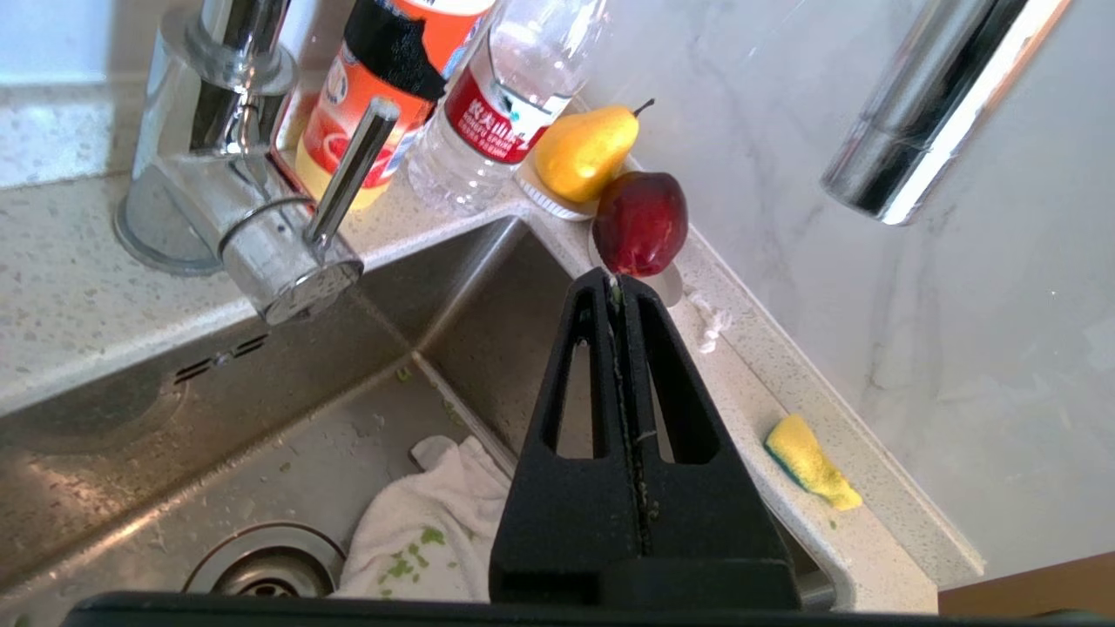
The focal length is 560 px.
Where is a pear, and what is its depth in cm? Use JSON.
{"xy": [584, 149], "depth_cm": 46.2}
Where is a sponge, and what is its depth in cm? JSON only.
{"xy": [811, 461], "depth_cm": 47.7}
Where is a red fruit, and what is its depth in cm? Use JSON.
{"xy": [639, 223], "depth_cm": 45.0}
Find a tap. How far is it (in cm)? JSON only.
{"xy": [260, 236], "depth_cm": 21.0}
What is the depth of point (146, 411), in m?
0.28
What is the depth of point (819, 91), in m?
0.44
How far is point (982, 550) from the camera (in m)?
0.52
